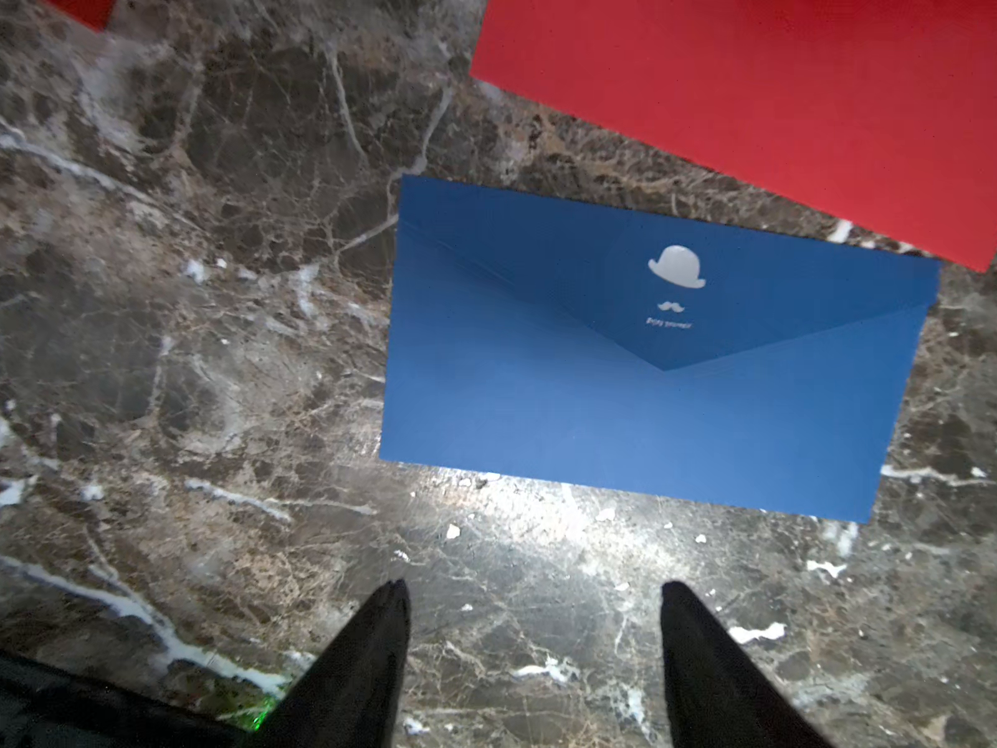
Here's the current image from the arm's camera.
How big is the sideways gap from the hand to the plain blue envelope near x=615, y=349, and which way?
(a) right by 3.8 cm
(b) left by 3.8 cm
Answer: a
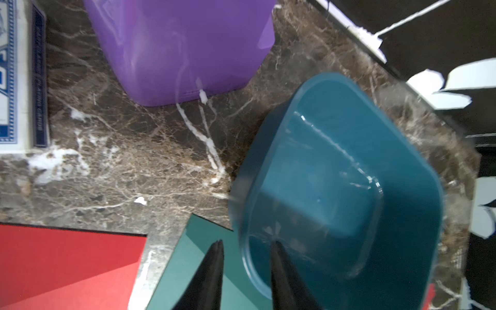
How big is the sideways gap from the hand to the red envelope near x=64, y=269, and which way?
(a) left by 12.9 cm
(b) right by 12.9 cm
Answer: a
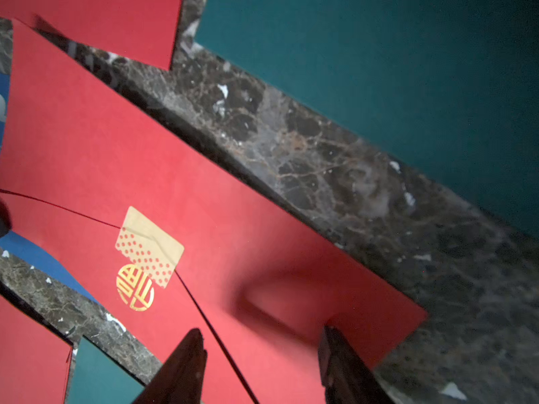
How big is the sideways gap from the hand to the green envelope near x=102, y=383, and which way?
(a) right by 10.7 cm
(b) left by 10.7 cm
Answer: b
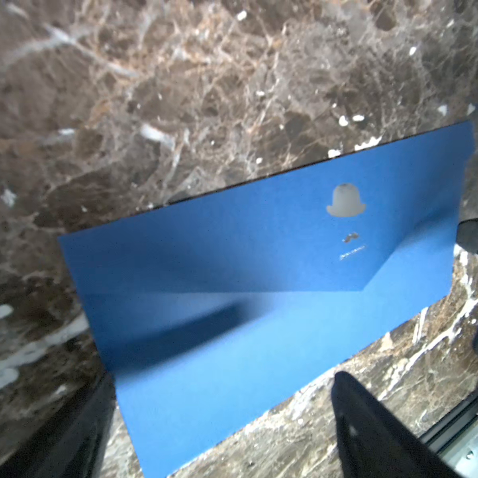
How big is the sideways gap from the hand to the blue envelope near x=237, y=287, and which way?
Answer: Right by 0.9 cm
